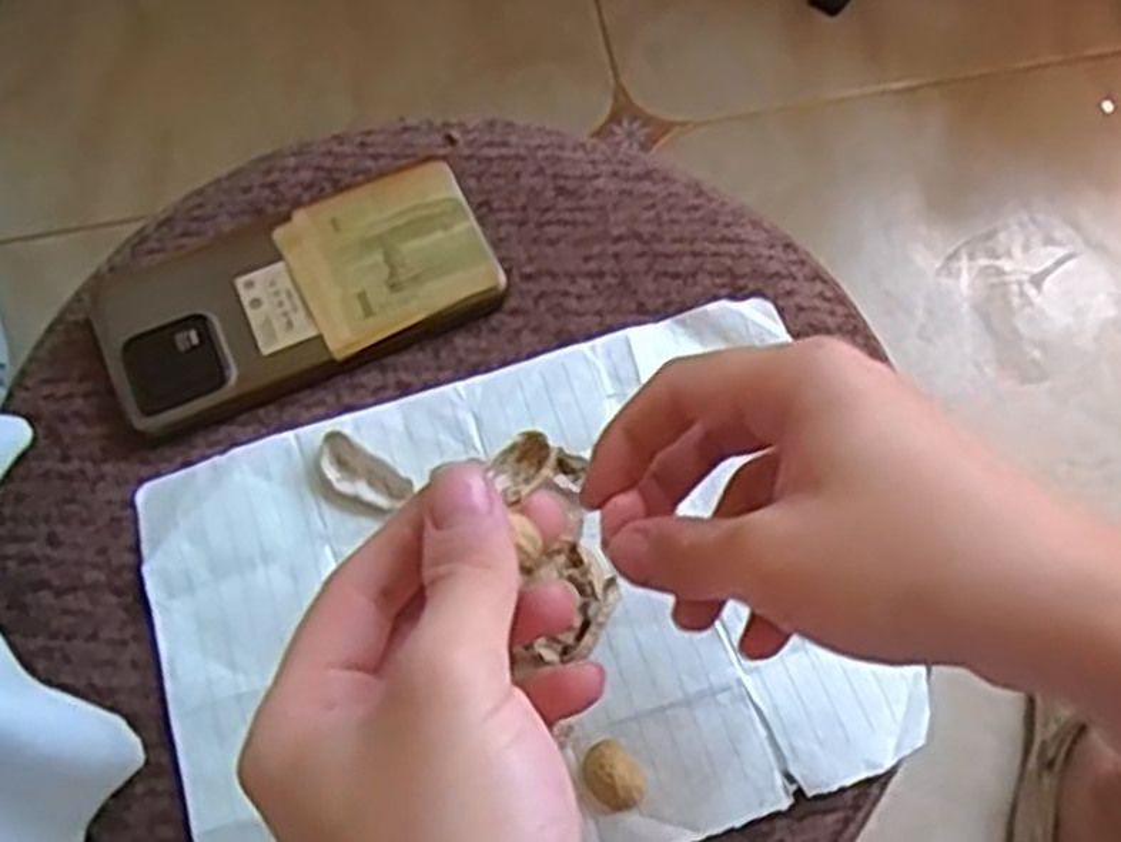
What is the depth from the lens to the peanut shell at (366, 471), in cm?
41.4
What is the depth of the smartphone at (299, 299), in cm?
44.4
